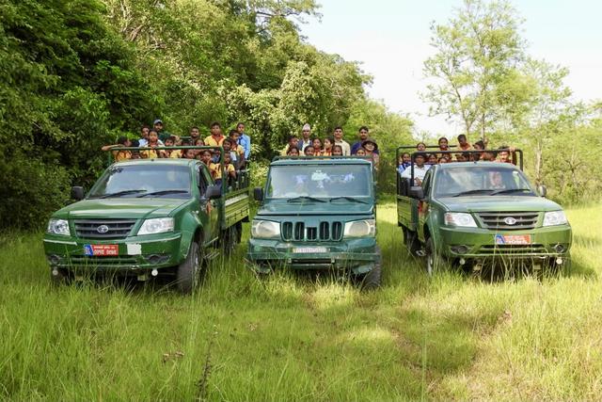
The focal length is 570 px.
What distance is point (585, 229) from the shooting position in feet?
44.3

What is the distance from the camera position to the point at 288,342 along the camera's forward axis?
5215mm

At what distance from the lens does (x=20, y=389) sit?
388 centimetres

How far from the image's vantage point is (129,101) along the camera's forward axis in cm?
1828

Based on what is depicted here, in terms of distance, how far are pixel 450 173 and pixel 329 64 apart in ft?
114

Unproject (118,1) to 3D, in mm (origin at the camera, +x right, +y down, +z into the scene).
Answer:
(-7375, -8039, 22922)

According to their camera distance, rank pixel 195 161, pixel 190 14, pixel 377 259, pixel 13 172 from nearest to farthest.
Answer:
pixel 377 259 → pixel 195 161 → pixel 13 172 → pixel 190 14

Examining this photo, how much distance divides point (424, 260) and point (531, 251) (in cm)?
253

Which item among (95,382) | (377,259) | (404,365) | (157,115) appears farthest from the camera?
(157,115)

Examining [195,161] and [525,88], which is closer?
[195,161]

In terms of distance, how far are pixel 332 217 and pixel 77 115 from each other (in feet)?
30.3

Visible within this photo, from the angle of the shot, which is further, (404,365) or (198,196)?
(198,196)

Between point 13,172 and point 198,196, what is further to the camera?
point 13,172

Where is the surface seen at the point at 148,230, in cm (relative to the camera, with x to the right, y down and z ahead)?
(-186, 35, 691)

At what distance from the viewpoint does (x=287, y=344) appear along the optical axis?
5191 millimetres

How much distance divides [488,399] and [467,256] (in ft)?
12.2

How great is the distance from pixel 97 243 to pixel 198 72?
19.7 metres

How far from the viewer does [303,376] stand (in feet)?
13.3

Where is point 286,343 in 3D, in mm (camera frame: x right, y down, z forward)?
(-134, 1301, 5207)

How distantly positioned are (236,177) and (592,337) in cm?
798

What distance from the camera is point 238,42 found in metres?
36.5

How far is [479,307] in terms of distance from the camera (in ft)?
20.4

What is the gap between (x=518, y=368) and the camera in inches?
167
